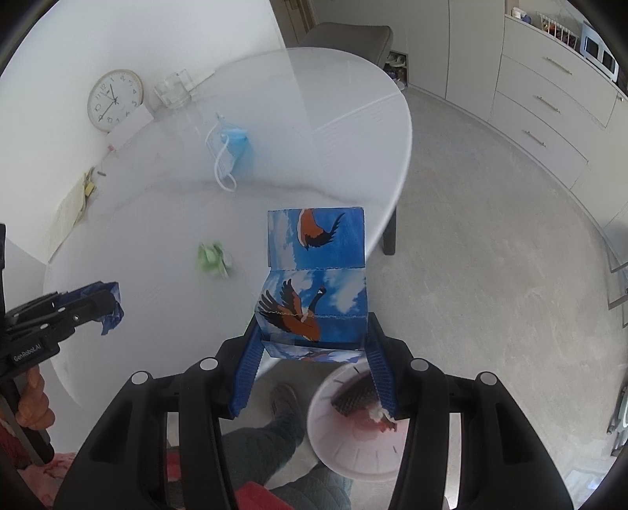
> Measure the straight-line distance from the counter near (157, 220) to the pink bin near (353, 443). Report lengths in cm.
I get 59.6 cm.
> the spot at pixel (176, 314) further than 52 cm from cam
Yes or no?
no
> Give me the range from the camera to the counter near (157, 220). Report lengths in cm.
Around 33.9 cm.
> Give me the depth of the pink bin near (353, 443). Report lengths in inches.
It's 16.4 in away.
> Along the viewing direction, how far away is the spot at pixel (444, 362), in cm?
Close to 77.6 cm.
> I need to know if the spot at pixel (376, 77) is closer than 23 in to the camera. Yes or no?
yes
